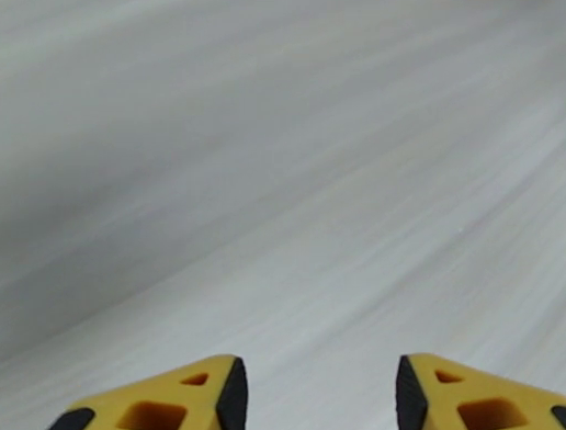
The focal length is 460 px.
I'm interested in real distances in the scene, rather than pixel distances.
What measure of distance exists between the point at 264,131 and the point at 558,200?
0.244m

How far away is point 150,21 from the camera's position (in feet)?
0.829

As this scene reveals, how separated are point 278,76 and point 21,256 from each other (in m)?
0.179

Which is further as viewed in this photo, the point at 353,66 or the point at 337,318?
the point at 353,66

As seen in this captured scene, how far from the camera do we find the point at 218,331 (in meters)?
0.219

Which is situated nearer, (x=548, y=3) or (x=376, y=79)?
(x=376, y=79)

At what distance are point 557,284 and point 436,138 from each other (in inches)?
5.84

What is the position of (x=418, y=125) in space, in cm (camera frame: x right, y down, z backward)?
(9.0, -5.8, -29.4)

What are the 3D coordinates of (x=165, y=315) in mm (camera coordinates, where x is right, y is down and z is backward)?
(-57, 49, -214)

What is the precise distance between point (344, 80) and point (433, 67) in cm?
8.1

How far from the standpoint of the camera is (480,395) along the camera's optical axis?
0.071 m

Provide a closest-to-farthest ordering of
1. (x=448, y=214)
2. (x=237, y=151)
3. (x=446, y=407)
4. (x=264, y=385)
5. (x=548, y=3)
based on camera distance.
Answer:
1. (x=446, y=407)
2. (x=264, y=385)
3. (x=237, y=151)
4. (x=448, y=214)
5. (x=548, y=3)

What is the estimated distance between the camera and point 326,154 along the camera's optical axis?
26.5 centimetres

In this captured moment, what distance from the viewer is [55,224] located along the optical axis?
0.679ft

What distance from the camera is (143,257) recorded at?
217mm

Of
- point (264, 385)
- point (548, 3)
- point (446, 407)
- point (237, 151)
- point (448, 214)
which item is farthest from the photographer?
point (548, 3)

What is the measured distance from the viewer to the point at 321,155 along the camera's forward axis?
10.40 inches

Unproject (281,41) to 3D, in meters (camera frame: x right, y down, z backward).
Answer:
(-0.002, -0.109, -0.278)

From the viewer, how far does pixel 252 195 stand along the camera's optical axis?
244 mm

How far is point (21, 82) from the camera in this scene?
0.217m

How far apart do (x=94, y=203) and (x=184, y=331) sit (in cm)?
7.7

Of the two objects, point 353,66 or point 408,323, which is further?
point 353,66

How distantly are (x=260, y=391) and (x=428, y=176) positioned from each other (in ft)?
0.549
